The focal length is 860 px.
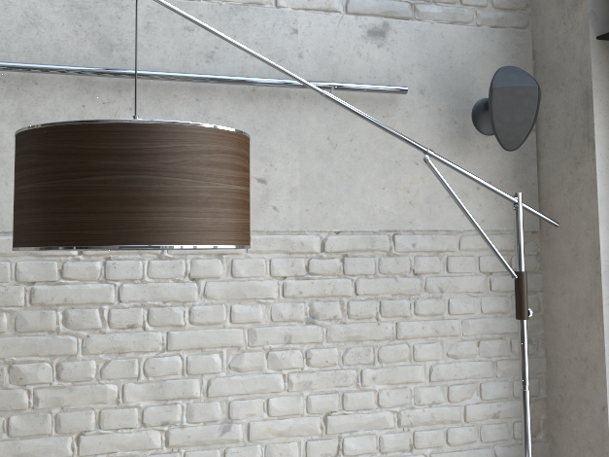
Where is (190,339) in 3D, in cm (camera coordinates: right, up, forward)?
(-37, -36, 283)

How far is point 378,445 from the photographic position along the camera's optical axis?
306cm

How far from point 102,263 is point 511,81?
151 cm

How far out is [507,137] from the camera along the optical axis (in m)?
3.05

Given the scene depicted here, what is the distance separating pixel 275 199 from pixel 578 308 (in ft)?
3.80

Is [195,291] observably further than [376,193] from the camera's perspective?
No

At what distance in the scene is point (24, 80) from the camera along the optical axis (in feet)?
8.77

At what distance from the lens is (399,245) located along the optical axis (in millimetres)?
3106

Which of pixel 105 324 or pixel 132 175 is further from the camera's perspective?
pixel 105 324

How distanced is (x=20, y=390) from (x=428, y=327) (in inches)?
55.3

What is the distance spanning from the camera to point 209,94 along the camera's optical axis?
9.45ft

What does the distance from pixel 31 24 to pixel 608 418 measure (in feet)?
7.59

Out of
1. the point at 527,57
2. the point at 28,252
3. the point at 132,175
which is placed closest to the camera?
the point at 132,175

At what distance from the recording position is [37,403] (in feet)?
8.75

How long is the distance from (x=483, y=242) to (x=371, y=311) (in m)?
0.52

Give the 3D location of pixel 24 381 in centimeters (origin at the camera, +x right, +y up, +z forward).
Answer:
(-85, -46, 265)

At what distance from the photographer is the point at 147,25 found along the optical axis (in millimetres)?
2812

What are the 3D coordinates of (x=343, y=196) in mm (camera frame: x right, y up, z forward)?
(137, 112, 3036)

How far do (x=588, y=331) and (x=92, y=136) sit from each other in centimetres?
200

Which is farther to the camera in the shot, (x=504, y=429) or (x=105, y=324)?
(x=504, y=429)

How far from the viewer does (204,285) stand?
2.86 metres

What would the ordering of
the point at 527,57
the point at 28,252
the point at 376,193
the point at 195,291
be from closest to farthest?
the point at 28,252, the point at 195,291, the point at 376,193, the point at 527,57

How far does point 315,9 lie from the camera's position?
119 inches
